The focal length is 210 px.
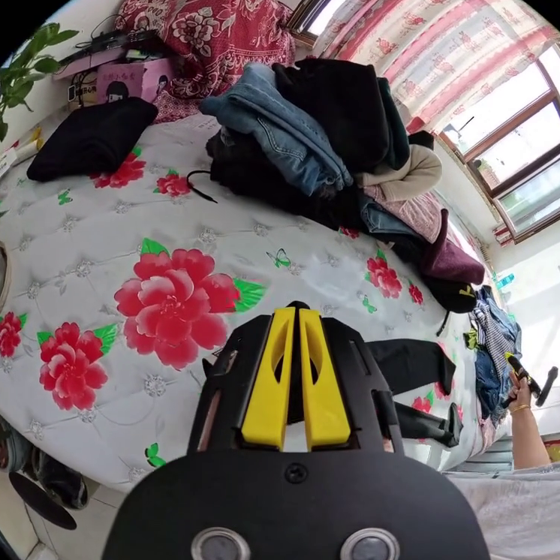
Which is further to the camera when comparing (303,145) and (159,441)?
(303,145)

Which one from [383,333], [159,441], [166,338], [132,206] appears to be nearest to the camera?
[159,441]

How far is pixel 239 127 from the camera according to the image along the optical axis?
466 millimetres

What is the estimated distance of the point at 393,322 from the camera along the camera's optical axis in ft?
2.269

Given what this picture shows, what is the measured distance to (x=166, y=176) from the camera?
1.888ft

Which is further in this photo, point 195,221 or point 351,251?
point 351,251

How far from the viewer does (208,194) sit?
23.86 inches

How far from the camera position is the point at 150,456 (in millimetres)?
262

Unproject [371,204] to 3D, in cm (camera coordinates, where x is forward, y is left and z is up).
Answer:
(75.0, -34.5, 30.2)

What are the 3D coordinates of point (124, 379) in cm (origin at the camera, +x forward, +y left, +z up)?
(31.9, 31.1, -18.0)

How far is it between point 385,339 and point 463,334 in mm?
805

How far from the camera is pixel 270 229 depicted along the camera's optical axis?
641 millimetres

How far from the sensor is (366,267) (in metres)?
0.757

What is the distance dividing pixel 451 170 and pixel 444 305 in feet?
6.751

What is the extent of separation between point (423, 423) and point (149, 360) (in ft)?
2.768

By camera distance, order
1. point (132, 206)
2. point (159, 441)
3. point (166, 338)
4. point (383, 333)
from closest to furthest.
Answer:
point (159, 441) < point (166, 338) < point (132, 206) < point (383, 333)

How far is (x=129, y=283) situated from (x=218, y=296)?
0.689 feet

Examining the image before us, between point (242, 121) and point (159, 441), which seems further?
point (242, 121)

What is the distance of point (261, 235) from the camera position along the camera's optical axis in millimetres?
614

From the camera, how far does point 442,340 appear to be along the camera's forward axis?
0.800 meters

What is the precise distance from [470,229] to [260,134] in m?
3.523

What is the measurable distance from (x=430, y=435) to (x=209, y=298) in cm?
86.9

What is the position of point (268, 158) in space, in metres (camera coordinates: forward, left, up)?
(0.541, 0.037, 0.339)
